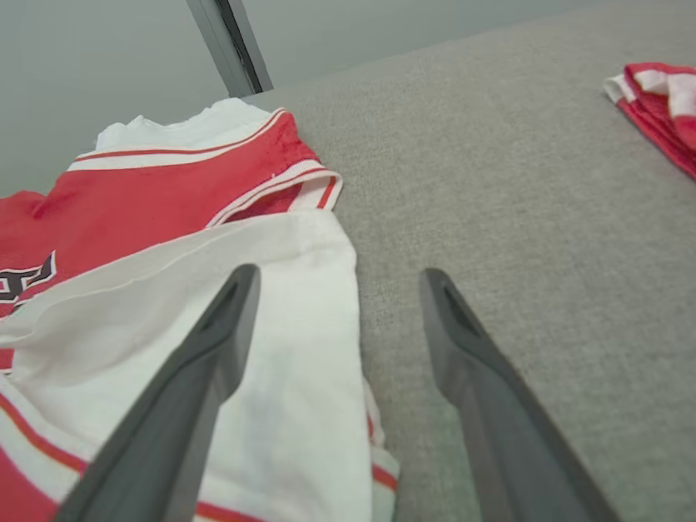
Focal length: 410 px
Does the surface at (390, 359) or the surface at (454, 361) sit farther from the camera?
The surface at (390, 359).
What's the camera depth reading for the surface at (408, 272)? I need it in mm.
About 156 millimetres.
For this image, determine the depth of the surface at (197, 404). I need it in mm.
About 70 millimetres.
